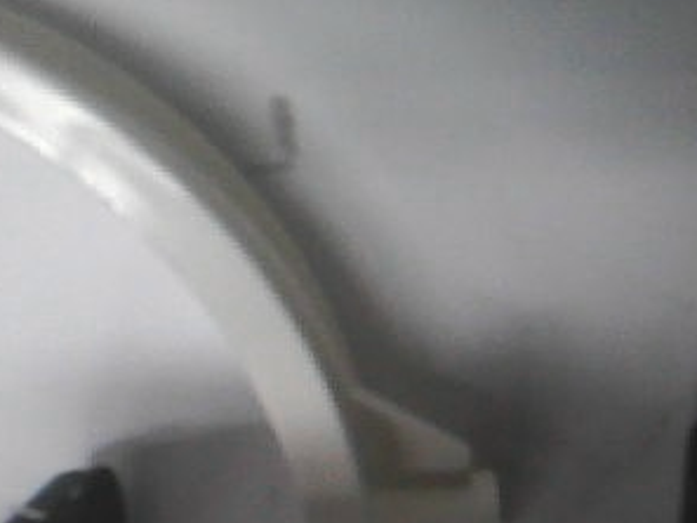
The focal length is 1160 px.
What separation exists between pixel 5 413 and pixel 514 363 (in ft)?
0.187

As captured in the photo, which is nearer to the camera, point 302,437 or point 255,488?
point 302,437

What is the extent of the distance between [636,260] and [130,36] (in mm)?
59

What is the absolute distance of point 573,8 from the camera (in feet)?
0.395

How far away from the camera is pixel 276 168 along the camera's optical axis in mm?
125

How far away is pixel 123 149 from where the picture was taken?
0.345 ft

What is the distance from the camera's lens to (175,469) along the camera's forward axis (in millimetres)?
133

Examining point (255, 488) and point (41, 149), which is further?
point (255, 488)

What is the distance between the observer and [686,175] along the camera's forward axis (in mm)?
124

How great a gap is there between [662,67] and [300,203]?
0.041 m

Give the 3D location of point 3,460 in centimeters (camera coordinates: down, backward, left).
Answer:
(2.2, -13.3, 3.9)

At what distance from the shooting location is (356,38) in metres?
0.121

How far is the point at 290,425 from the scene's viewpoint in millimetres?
112

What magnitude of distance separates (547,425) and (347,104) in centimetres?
4.3

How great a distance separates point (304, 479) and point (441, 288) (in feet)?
0.088

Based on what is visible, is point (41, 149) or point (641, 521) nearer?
point (41, 149)

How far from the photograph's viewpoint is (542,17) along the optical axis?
121 mm

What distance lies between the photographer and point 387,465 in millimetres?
120

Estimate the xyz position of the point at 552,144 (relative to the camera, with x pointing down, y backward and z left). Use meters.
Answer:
(-0.013, -0.124, -0.022)

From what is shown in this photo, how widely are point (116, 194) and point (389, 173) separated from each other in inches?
1.24

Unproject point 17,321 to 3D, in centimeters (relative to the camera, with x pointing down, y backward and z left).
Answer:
(0.7, -12.9, 3.6)
